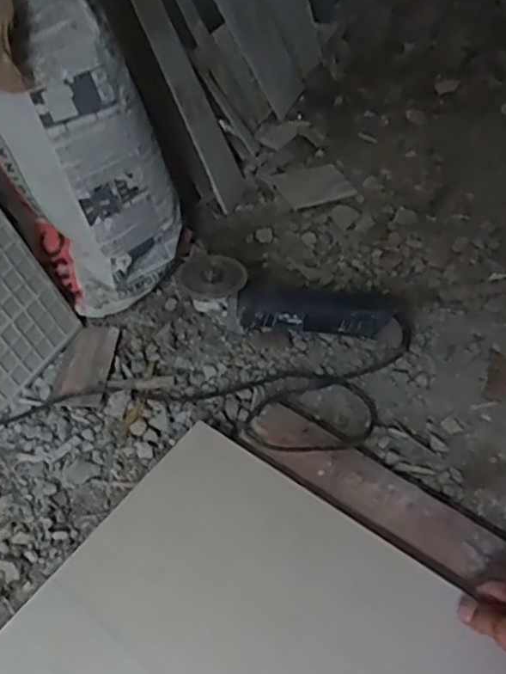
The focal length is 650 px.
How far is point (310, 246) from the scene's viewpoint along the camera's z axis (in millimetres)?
1147

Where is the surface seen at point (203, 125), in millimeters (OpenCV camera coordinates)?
(-90, -378, 1169)

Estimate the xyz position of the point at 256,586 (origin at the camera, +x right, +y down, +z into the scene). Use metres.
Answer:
(0.004, 0.266, 0.678)

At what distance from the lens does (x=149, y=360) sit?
95.4cm

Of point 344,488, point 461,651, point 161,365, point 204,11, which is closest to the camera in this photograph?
point 461,651

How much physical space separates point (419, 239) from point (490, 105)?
19.02 inches

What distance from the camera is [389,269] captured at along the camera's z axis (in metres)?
1.08

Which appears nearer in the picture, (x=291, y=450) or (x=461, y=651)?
(x=461, y=651)

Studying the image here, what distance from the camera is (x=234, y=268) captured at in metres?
0.96

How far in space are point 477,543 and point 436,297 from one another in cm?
41.8

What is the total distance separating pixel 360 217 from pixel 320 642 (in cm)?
76.2

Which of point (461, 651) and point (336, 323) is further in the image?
point (336, 323)

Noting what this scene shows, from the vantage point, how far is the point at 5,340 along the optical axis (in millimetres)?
901

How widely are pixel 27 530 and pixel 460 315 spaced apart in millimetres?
688

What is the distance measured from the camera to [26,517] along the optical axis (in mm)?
786

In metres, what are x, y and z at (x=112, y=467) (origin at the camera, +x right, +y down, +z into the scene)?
(-0.186, 0.172, 0.838)

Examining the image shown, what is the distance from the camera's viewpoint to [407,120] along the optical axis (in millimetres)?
1362

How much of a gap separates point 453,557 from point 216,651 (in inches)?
11.25

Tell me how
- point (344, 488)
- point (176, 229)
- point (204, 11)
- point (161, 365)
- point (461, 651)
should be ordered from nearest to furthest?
point (461, 651)
point (344, 488)
point (161, 365)
point (176, 229)
point (204, 11)

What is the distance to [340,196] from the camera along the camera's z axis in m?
1.20

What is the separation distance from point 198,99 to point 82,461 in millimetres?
681

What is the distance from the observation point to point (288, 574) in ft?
2.23

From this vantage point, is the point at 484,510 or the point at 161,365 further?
the point at 161,365
